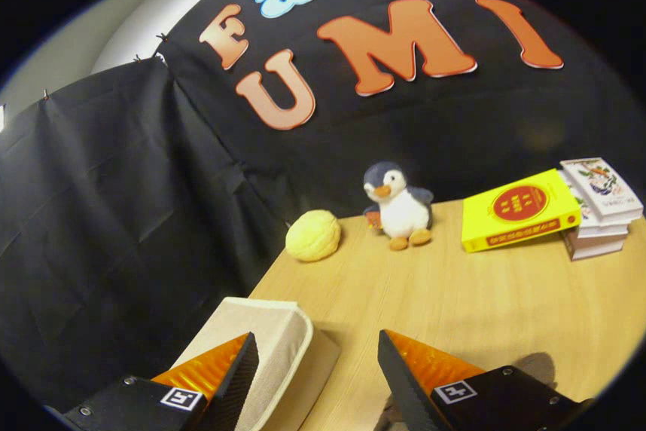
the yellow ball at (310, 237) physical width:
5.9 inches.
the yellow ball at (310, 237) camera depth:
26.2 inches.
